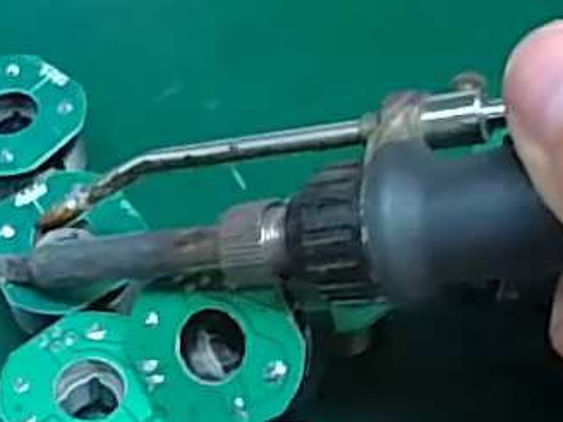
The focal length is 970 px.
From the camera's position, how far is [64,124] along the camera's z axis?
201 millimetres

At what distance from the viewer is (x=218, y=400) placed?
161mm

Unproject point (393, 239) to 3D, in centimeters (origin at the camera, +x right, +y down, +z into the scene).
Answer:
(1.4, 0.4, 12.9)

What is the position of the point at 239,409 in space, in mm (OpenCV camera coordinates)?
(-7, 33, 159)

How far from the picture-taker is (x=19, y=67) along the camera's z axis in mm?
210

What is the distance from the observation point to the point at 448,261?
0.422 ft

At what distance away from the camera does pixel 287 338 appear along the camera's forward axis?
0.157 m

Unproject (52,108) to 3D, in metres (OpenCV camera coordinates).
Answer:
(-0.048, -0.022, 0.203)

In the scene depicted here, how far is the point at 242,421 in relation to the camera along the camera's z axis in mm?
159

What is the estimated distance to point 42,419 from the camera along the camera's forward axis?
162 mm

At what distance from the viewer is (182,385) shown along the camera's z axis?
16.3 centimetres

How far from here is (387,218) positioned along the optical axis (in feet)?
0.422
